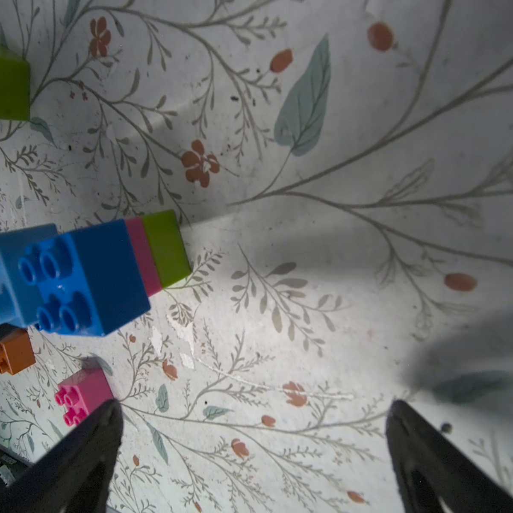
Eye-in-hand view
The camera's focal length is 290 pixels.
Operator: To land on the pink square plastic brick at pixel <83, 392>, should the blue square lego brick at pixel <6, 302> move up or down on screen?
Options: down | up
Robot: down
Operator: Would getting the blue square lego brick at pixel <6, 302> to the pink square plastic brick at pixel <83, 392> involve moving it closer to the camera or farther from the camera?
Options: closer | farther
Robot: farther
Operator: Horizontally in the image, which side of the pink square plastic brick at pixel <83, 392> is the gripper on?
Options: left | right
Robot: right
